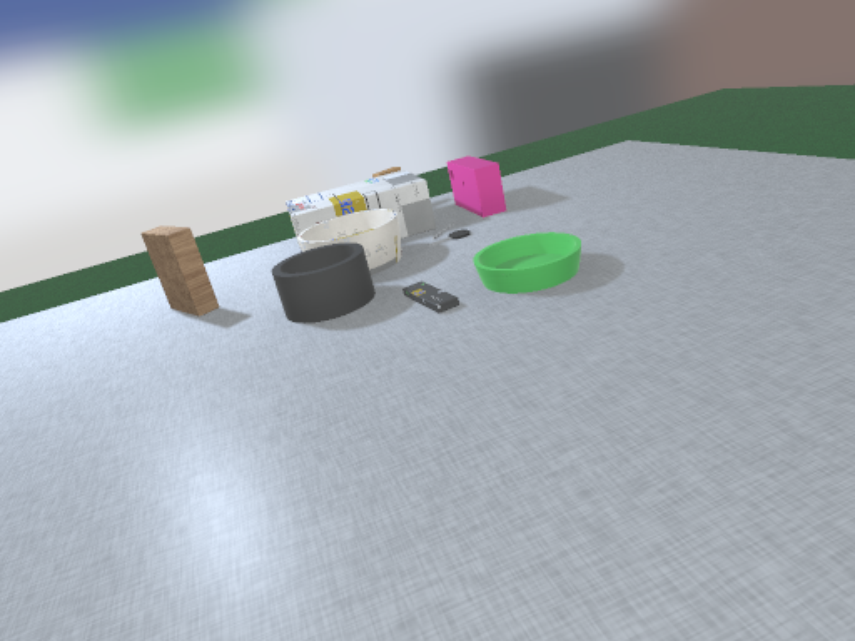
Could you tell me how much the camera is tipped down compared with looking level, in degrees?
22
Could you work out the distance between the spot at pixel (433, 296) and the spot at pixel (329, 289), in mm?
98
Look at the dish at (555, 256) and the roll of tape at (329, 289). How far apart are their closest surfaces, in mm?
105
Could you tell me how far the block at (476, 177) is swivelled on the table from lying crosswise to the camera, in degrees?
73
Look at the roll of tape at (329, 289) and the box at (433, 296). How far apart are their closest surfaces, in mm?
34
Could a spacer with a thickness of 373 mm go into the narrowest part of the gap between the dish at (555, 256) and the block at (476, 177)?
No.
